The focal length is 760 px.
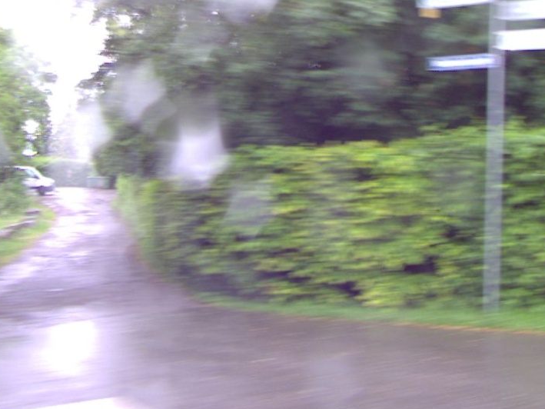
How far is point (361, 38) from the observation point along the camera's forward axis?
1115 cm

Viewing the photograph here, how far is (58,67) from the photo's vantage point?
172 feet

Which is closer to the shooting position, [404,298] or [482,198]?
[482,198]

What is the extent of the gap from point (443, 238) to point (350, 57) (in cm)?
282

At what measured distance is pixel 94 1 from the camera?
1985 cm

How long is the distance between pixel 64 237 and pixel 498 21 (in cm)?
1835

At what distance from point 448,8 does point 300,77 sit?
2290 mm

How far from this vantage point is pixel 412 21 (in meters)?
10.9

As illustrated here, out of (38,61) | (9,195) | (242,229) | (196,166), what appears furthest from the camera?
(38,61)

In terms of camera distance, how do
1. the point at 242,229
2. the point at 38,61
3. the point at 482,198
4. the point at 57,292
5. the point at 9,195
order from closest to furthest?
the point at 482,198
the point at 242,229
the point at 57,292
the point at 9,195
the point at 38,61

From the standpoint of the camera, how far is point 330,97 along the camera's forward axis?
36.9 feet

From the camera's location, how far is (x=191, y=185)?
39.1 ft

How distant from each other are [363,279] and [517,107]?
10.8 feet

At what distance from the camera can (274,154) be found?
34.6 feet

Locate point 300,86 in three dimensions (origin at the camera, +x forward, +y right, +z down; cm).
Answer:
(1089, 38, -163)

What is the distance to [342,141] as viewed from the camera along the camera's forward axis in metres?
11.7

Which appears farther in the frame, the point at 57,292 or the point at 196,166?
the point at 196,166

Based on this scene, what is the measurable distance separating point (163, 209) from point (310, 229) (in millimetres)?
5569

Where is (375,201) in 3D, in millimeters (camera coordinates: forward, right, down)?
(9841, 1287, -39)

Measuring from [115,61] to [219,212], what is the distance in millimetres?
8200

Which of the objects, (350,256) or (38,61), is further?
(38,61)

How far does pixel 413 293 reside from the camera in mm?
9936

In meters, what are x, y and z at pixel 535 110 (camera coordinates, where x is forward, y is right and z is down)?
(10.79, 3.57, -1.26)
